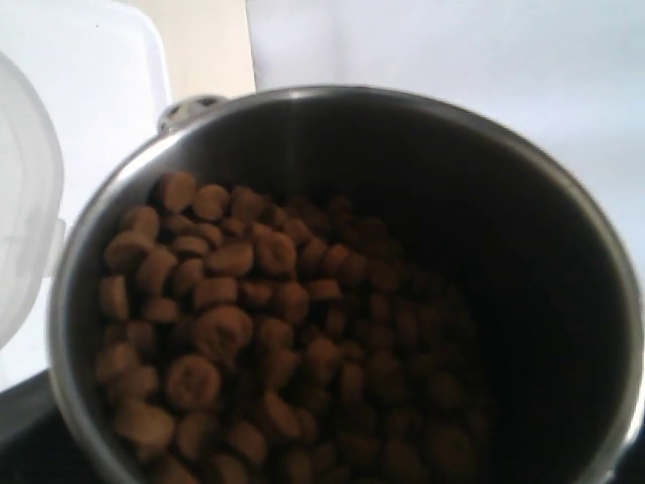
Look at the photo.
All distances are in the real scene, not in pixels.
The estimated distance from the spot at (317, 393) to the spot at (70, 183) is three hundred fourteen millimetres.
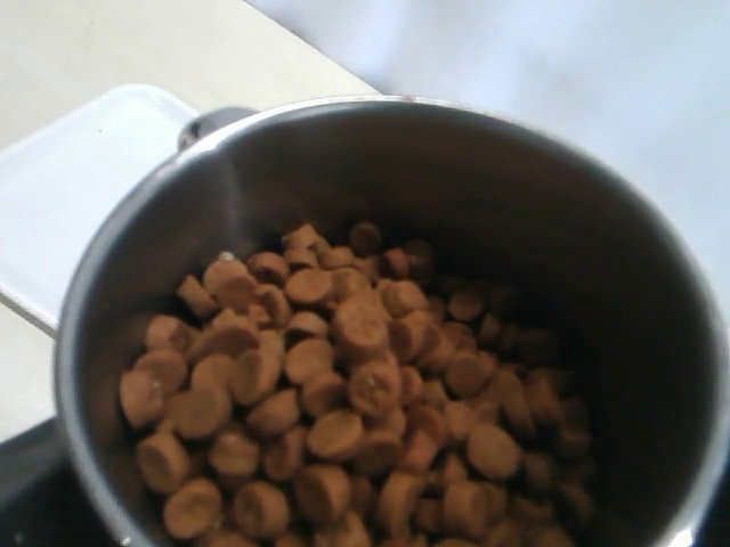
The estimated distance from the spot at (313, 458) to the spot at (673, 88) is four hundred sixty-six millimetres.
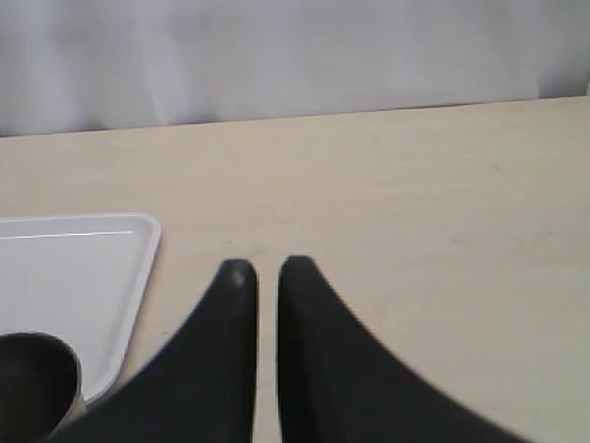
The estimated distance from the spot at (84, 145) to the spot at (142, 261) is two hundred one millimetres.
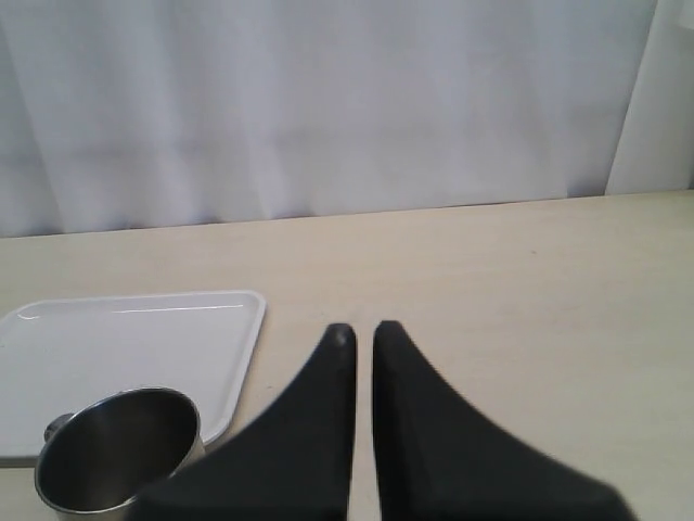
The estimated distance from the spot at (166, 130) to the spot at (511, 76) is three hundred seventy millimetres.
